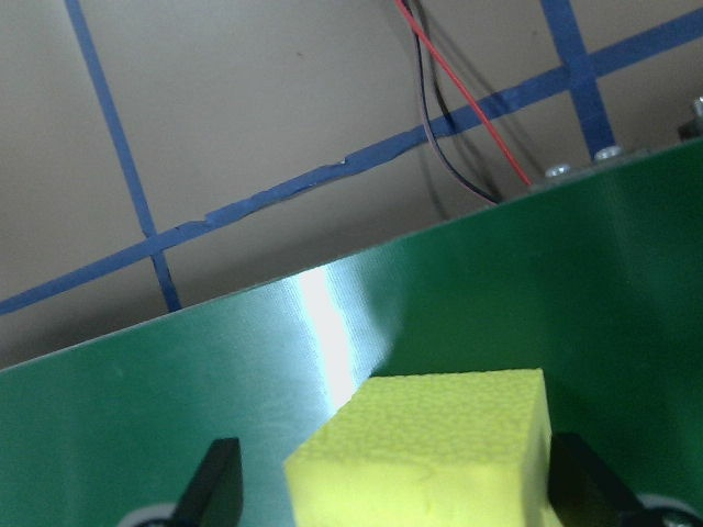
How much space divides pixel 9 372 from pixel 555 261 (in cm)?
26.4

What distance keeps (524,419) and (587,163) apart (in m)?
0.119

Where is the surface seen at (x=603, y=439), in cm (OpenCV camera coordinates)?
(7.6, 5.4, 15.5)

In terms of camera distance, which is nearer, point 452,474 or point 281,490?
point 452,474

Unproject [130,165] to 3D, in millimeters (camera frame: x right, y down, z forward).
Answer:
(-131, -57, 294)

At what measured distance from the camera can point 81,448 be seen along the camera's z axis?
245 mm

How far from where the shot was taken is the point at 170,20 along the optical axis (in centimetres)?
26.9

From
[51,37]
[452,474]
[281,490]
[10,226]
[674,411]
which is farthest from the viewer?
[10,226]

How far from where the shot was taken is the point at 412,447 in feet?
0.430

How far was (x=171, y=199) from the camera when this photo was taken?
11.27 inches

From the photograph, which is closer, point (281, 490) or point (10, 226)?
point (281, 490)

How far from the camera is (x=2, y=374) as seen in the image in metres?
0.259

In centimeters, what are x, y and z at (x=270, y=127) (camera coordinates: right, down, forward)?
(-4.3, -6.8, 25.6)

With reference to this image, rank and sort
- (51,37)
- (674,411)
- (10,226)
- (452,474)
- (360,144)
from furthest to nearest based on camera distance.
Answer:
(10,226) > (51,37) > (360,144) > (674,411) > (452,474)

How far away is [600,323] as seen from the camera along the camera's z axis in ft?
0.492

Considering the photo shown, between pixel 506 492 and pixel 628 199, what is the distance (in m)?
0.086

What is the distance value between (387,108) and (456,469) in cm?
16.4

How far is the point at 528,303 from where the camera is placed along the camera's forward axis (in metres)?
0.157

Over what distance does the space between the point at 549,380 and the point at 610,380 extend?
1.7 centimetres

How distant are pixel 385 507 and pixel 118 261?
0.244 m

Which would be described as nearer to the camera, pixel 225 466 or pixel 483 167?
pixel 225 466

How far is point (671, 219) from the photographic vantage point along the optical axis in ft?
0.455

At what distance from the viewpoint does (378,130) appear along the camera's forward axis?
23.5 centimetres
